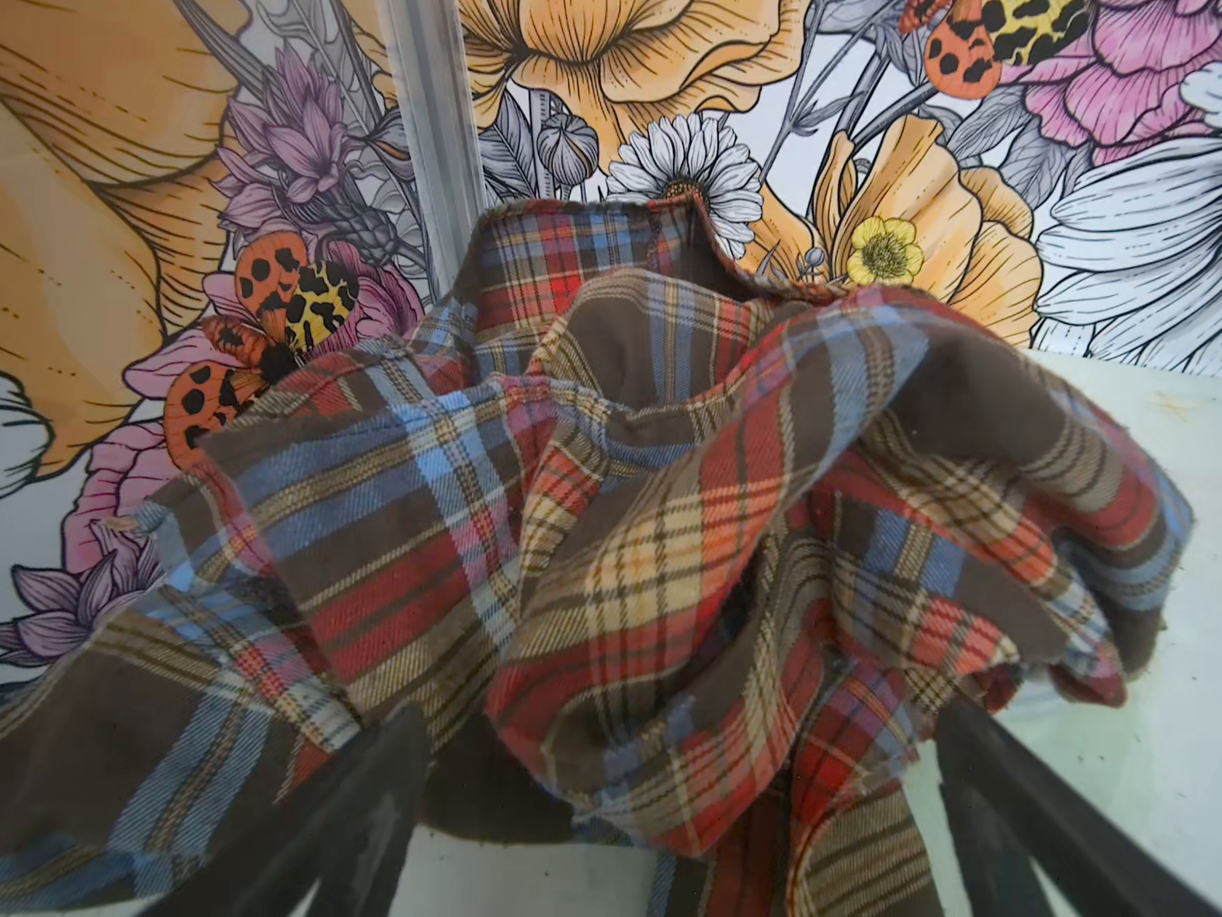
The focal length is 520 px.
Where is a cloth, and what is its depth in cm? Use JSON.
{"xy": [683, 517], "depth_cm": 10.2}
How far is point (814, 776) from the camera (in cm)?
14.9
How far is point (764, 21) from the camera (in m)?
0.353
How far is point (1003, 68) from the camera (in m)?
0.344
